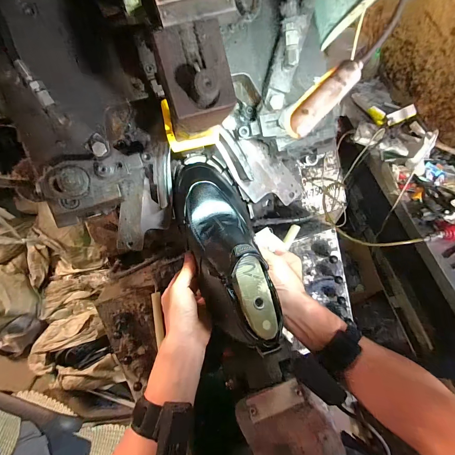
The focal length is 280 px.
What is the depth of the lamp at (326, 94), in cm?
23.6
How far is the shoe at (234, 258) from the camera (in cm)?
41.3
